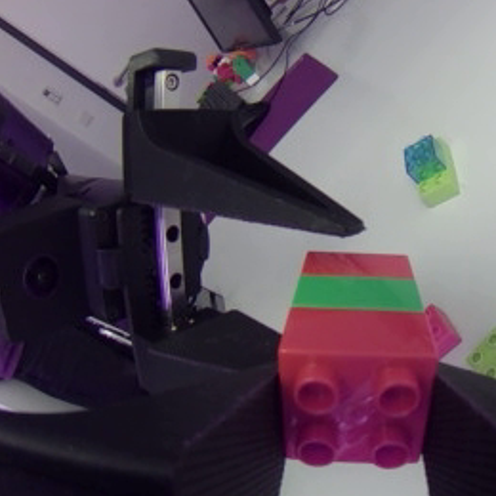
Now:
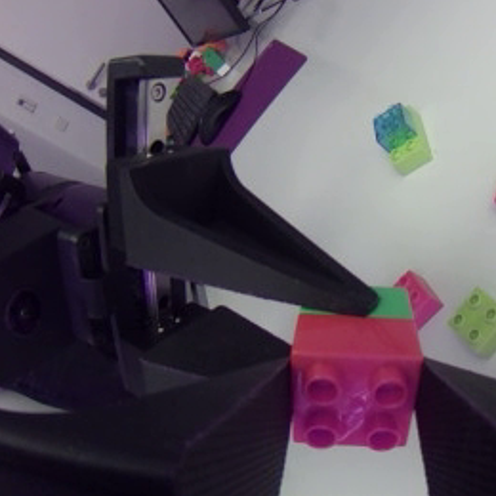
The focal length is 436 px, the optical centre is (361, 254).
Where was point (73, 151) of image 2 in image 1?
[96, 146]
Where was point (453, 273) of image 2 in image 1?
[474, 311]
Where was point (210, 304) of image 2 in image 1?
[225, 308]
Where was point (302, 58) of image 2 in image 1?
[333, 75]
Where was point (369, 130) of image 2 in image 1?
[399, 160]
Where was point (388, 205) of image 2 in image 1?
[413, 235]
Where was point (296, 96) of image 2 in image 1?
[326, 114]
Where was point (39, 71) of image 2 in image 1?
[66, 64]
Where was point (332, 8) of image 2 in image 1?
[365, 26]
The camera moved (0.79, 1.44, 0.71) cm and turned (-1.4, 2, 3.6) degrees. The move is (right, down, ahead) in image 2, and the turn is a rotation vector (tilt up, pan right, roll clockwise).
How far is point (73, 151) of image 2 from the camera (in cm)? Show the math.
Same point in image 1: (96, 146)
Lens distortion: too large to triangulate
Depth by eye ≈ 208.2 cm
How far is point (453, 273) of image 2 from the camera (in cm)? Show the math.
Same point in image 1: (474, 311)
Lens distortion: small
Corrected for the turn = (474, 311) rotated by (1.4, -2, -3.6) degrees = (461, 293)
Parallax in y = 293 − 273 = 20 px
Pixels from centre = 293 − 254 = 39 px
Depth = (focal length × move down − pixels from centre × move ahead) ÷ parallax = (436 × 1.44 − 39 × 0.71) ÷ 20 = (627.84 − 27.69) ÷ 20 = 600.15 ÷ 20 = 30.0 cm
